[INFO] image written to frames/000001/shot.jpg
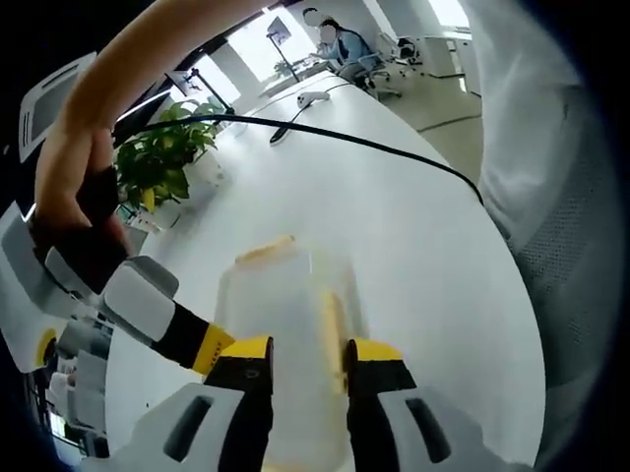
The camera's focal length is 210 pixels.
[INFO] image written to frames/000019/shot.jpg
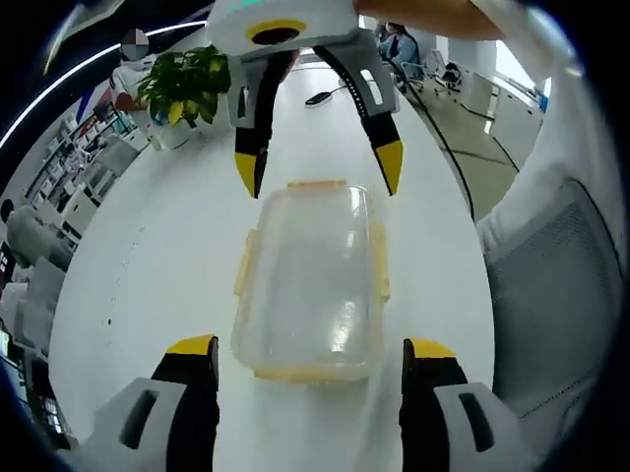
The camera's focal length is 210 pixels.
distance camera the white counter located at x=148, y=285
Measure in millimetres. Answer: 262 mm
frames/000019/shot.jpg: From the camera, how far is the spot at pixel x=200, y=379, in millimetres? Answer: 61 mm
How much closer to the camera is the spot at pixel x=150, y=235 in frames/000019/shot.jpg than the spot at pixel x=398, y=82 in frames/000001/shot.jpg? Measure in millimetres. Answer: 1932 mm
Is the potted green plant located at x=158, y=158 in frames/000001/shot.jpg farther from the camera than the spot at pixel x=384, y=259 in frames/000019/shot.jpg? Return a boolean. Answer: true
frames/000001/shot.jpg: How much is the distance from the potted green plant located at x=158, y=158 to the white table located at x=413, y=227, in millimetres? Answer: 562 mm
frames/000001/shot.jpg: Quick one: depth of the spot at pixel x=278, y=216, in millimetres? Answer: 327 mm
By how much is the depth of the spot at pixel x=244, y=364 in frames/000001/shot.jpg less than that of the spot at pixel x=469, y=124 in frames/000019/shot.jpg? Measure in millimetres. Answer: 1643 mm
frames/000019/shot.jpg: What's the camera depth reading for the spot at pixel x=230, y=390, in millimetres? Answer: 170 mm
